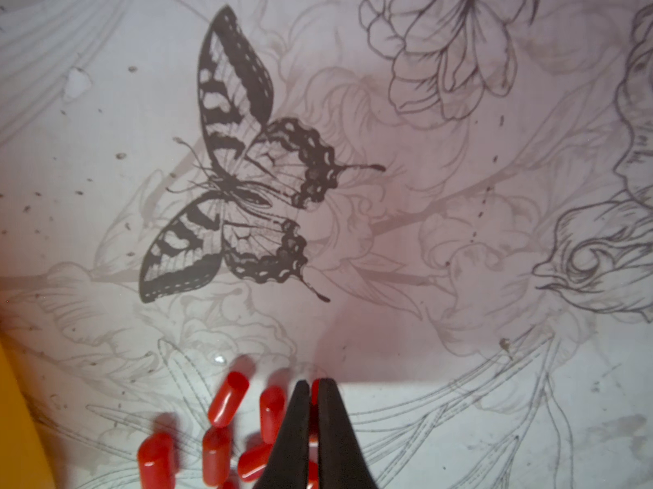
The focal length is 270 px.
Of the pair the spot at (x=551, y=448) and the spot at (x=465, y=138), the one farther out is the spot at (x=551, y=448).
The camera's distance to the screw protection sleeves at (x=229, y=405) comes out to 9.8 cm.
The spot at (x=76, y=262) sits 9.3 cm from the camera.
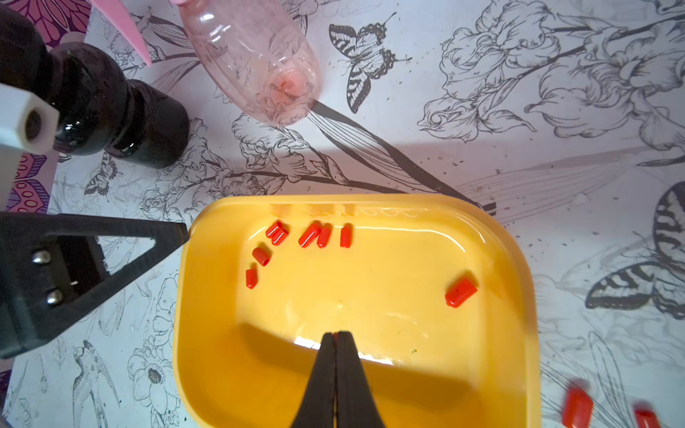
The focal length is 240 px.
Of the pair the spot at (x=602, y=86) and the spot at (x=125, y=23), the one farther out is the spot at (x=602, y=86).
The camera's distance to the spot at (x=167, y=239) comes out to 15.4 cm.
The spot at (x=106, y=104) sits 23.2 cm from the camera.
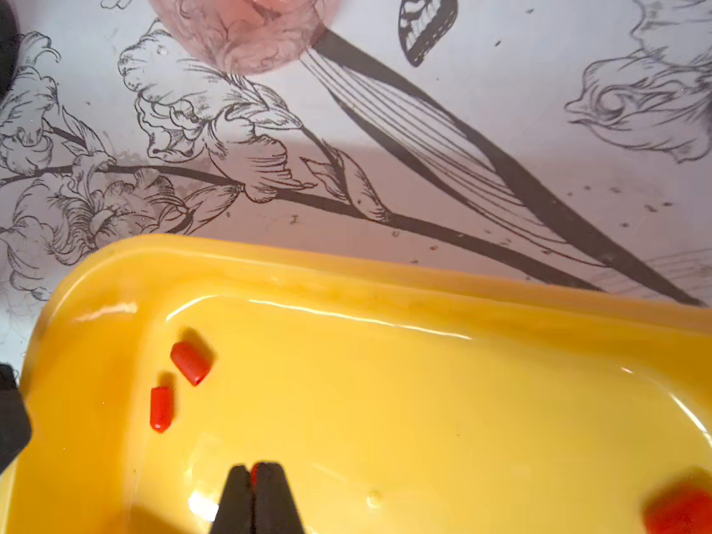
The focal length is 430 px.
Of the pair the spot at (x=120, y=48) and the spot at (x=657, y=508), the one farther out is the spot at (x=120, y=48).
The camera's distance to the screw protection sleeve at (x=162, y=410) comes out to 18.0 cm.
The spot at (x=610, y=248) sits 18.9 cm from the camera.
